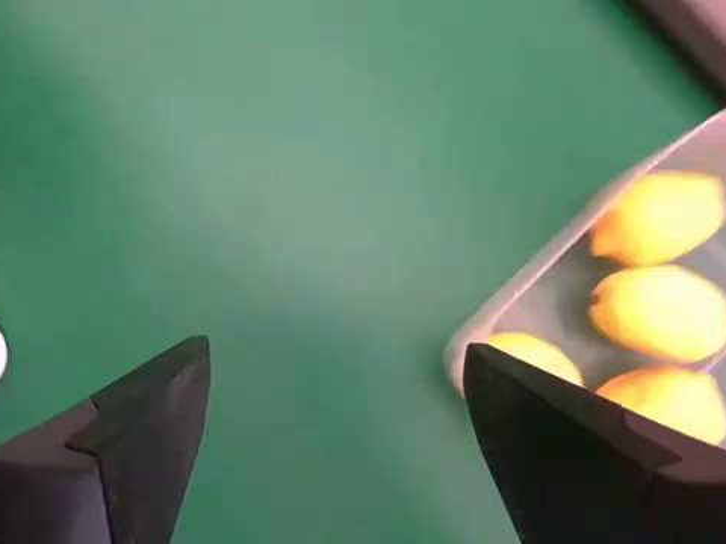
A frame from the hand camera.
- In photo terms, if a rope tied to the yellow lemon @ (666, 216) is pulled rightwards, does the yellow lemon @ (666, 216) move toward the centre or away from the centre?
- away from the centre
- If the camera pans steadily, which direction, left or right, keeps the yellow lemon @ (666, 216) in view the longest?
- right
